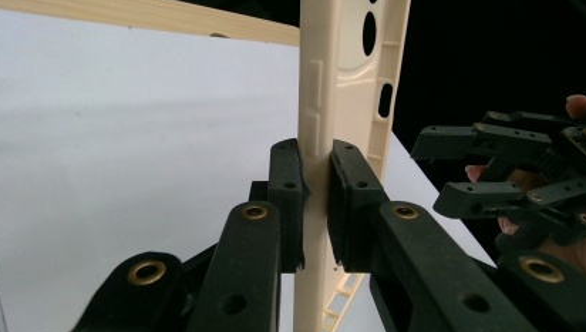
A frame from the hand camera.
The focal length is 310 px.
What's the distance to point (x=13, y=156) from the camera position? About 198 millimetres.
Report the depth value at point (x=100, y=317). It's roughly 50 millimetres from the lens.
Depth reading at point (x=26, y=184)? Roughly 193 millimetres.
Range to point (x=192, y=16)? About 440 millimetres.
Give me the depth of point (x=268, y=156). 338 millimetres from the camera.
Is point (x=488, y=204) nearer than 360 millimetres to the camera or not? yes
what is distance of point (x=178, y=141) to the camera I'd estimate 280 millimetres.
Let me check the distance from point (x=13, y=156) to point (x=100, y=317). About 212 millimetres.
